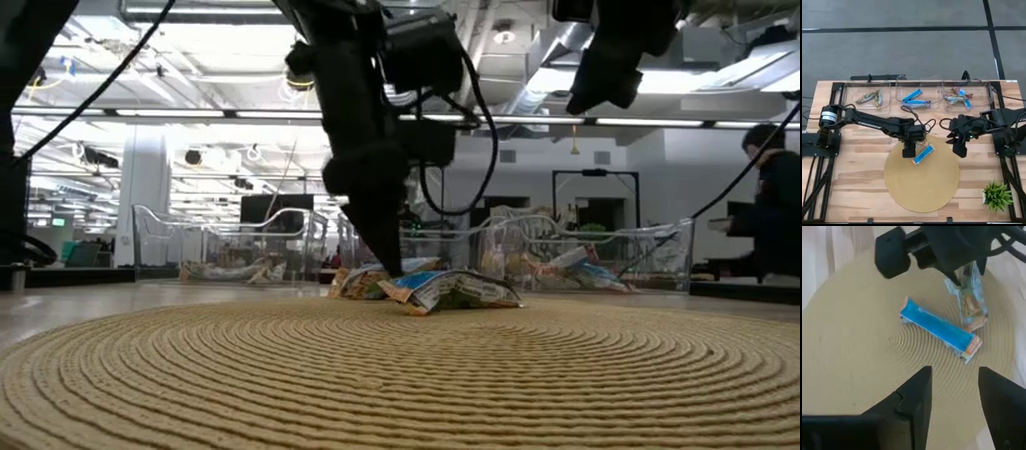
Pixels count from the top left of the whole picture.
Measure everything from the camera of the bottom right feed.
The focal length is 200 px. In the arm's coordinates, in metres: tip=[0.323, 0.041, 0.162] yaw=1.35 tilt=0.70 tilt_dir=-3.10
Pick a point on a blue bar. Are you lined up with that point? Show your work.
Blue bar: pixel (939, 330)
Going straight down, the gripper lands at: (973, 392)
Offset right in the picture ≈ -0.042 m
Offset up in the picture ≈ 0.085 m
Picture right, in the arm's axes = (cos(yaw), sin(yaw)) = (cos(1.35), sin(1.35)) = (0.219, 0.976)
Picture up, in the arm's axes = (-sin(yaw), cos(yaw)) = (-0.976, 0.219)
Move = offset right · picture right + offset up · picture up = -0.042 · (0.219, 0.976) + 0.085 · (-0.976, 0.219) = (-0.092, -0.022) m
New position = tip + move = (0.323, 0.041) + (-0.092, -0.022) = (0.231, 0.019) m
Length of the move = √((-0.092)² + (-0.022)²) = 0.095 m
Lined up (within 0.02 m)? 0.095 ≥ 0.02, so no
